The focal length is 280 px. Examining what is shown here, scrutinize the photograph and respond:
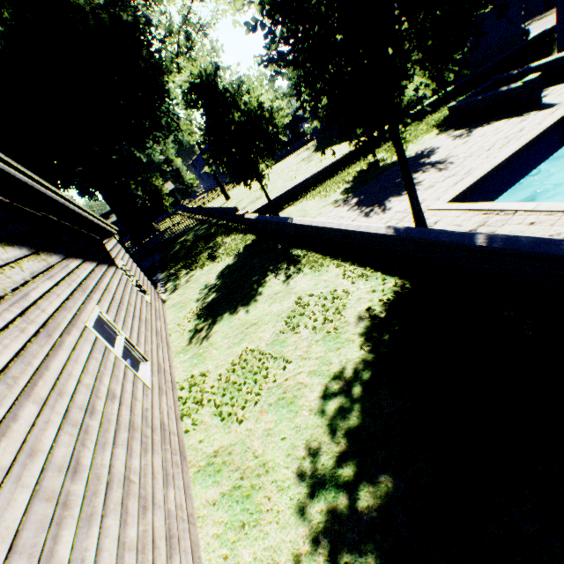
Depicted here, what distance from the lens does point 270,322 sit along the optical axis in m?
7.03

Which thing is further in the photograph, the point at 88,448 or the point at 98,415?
the point at 98,415

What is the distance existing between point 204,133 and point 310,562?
1323 cm

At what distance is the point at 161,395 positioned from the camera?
213 inches

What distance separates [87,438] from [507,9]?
755 cm

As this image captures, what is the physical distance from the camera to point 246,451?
4.30m

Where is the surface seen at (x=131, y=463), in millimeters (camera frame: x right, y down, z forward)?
(-1762, 2123, 3307)

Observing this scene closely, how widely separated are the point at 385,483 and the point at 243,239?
42.2 feet

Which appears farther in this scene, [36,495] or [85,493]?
[85,493]

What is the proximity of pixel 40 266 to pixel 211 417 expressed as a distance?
377 cm

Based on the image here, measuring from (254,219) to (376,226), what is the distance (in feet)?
29.4

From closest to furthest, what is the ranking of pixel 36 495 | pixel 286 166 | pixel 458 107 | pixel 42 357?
pixel 36 495, pixel 42 357, pixel 458 107, pixel 286 166

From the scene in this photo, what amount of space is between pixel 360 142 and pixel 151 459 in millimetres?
6891

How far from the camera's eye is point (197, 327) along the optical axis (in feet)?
28.5

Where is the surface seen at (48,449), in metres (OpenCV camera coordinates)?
(-2.00, 1.43, 2.41)

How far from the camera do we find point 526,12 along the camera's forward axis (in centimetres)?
4838

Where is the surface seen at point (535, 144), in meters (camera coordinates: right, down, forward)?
(8.05, -4.38, 8.96)

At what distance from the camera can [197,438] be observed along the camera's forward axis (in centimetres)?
497

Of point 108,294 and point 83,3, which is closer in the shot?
point 108,294

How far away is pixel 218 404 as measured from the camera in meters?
5.34

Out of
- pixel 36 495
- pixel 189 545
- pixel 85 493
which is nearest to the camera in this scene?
pixel 36 495

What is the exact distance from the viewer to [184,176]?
6844 centimetres

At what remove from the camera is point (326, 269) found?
7.96 metres
